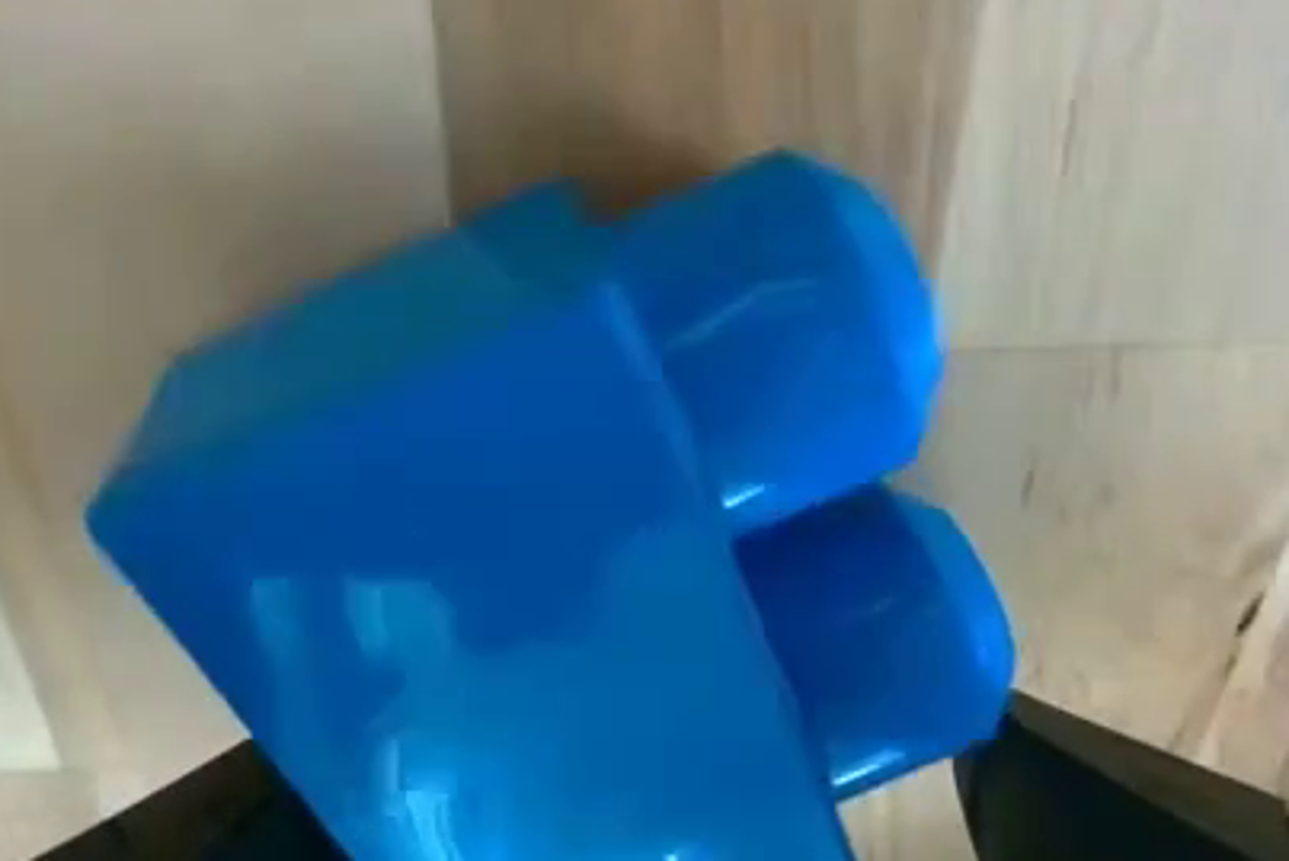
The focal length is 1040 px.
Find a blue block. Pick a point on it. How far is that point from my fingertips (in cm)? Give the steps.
Where the fingertips would meet: pixel (678, 723), depth ~ 10.9 cm
Blue block: pixel (561, 580), depth ~ 7.1 cm
Ahead = object depth - fingertip depth = 7.1 - 10.9 = -3.8 cm
Right of the fingertips ~ -1.2 cm
Down from the fingertips ~ -1.6 cm
Distance = sqrt(ahead**2 + right**2 + down**2) = sqrt((-3.8)**2 + (-1.2)**2 + (-1.6)**2) = 4.3 cm
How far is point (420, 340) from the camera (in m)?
0.069
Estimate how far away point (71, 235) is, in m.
0.091
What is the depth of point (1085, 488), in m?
0.110
